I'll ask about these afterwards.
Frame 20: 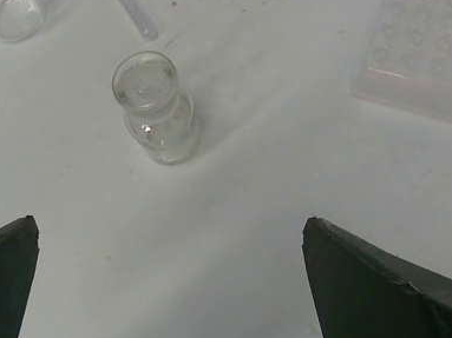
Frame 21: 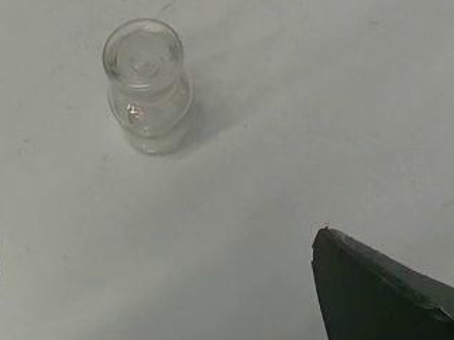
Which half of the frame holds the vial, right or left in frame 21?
Left.

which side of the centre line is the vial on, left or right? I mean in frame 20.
Left.

